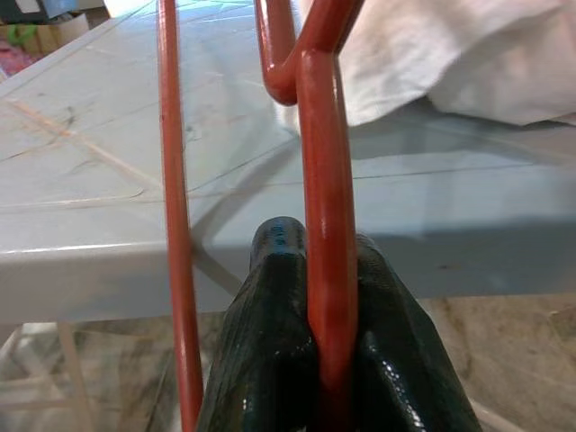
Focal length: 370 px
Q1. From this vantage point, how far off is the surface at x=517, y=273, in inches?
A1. 4.9in, roughly.

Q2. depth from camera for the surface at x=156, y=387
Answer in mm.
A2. Around 866mm.

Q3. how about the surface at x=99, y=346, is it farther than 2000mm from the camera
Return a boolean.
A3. false

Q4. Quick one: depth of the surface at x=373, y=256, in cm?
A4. It's about 7.2cm away.

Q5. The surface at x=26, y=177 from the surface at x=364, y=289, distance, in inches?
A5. Best guess: 6.5in.

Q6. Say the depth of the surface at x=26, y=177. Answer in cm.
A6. Close to 15.9cm.

